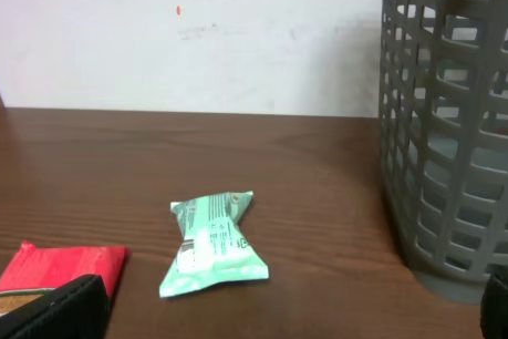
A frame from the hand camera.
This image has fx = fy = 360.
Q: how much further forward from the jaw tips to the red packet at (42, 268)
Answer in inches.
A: 6.1in along the approach axis.
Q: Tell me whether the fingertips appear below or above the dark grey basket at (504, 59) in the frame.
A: The fingertips appear below the dark grey basket at (504, 59) in the frame.
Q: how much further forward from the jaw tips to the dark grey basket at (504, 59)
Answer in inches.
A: 4.4in along the approach axis.
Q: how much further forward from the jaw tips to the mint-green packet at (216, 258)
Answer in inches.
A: 6.4in along the approach axis.
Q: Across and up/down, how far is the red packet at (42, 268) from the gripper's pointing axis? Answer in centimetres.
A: Shift 19.2cm to the left and 13.1cm down.
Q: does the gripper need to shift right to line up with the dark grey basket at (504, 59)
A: Yes.
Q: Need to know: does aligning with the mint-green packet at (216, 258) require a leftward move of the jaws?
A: Yes.
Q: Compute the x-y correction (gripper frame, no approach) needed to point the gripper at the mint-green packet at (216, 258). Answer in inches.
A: Shift 1.9in to the left and 4.9in down.
